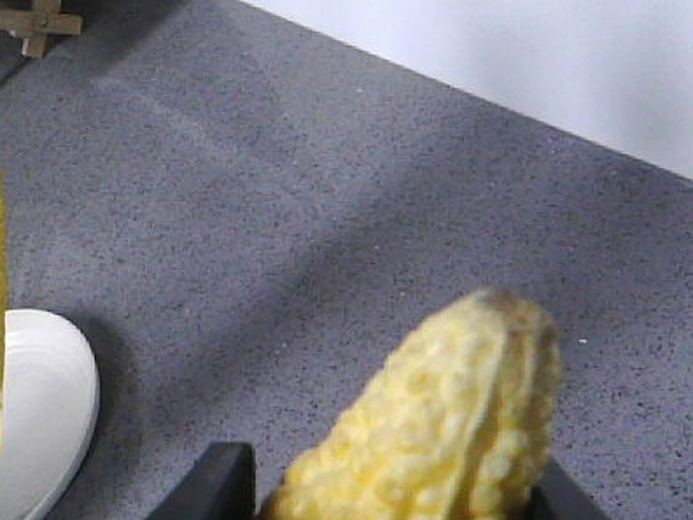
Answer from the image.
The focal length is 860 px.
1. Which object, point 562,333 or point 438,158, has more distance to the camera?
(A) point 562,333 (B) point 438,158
(B)
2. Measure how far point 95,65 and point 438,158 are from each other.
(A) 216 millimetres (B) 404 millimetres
(B)
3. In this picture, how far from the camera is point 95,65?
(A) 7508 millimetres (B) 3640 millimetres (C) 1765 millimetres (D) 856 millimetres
(D)
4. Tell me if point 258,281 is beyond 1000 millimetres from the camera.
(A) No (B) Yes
(A)
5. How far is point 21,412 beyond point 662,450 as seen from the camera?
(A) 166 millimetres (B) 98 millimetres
(A)
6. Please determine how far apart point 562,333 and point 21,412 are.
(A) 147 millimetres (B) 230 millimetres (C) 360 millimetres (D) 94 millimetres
(C)
